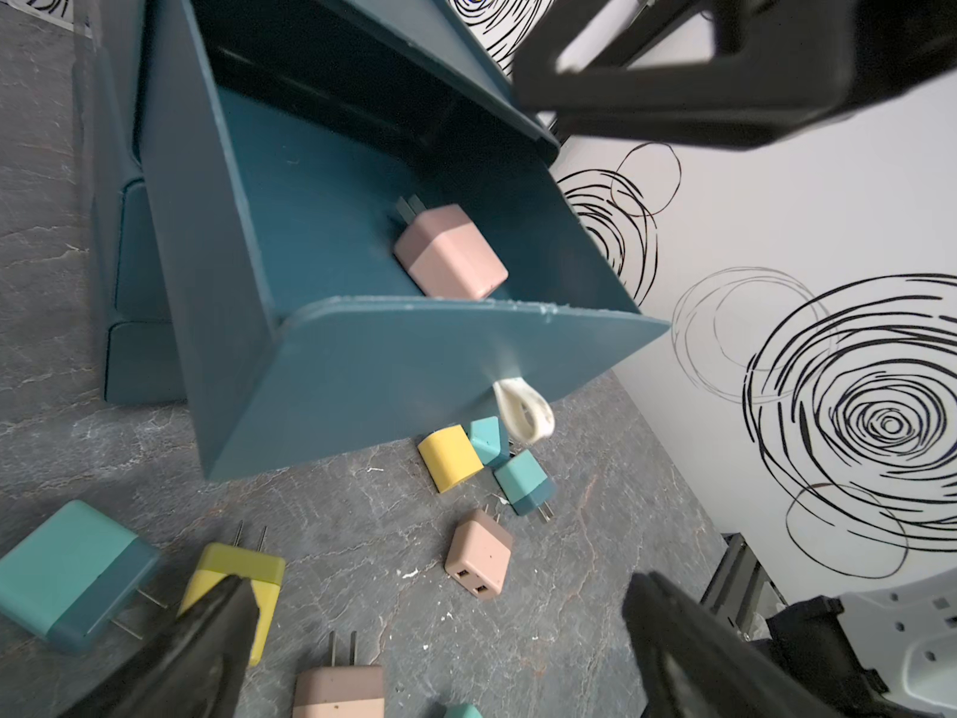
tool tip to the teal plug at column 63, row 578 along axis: 4.7 cm
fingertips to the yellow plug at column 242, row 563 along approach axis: 7.7 cm
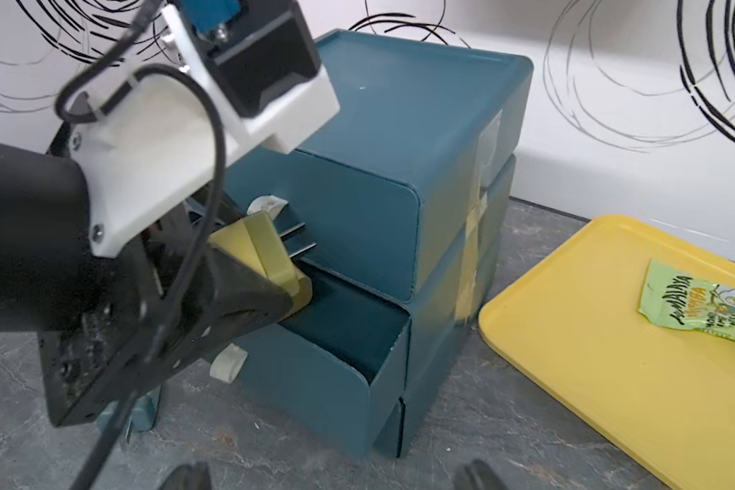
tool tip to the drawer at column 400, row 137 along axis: 19.8 cm
